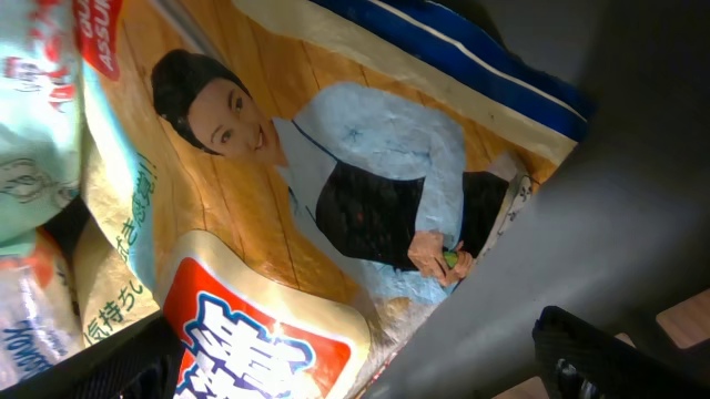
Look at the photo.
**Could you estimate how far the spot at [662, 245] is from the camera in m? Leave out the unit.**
0.124

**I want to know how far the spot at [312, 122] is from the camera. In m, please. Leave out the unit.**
0.080

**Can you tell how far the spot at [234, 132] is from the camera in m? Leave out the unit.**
0.067

